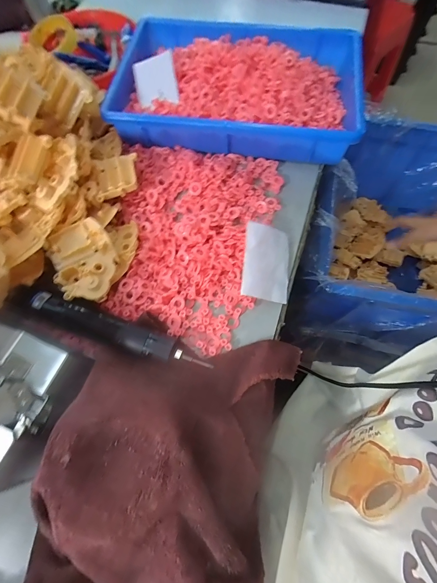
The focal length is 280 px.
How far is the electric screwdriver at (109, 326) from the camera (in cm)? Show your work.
Opposite edges: (10, 293), (213, 366)
Physical size across the line of sight ≈ 23.8 cm
Apparent size = √((213 - 10)² + (366 - 293)²) = 216 px
Distance from the camera = focal length × physical size / apparent size = 280 × 23.8 / 216 = 30.9 cm
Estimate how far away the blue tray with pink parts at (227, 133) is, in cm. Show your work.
Opposite edges: (109, 87), (364, 102)
Physical size across the line of sight ≈ 39.7 cm
Apparent size = √((364 - 109)² + (102 - 87)²) = 255 px
Distance from the camera = focal length × physical size / apparent size = 280 × 39.7 / 255 = 43.6 cm
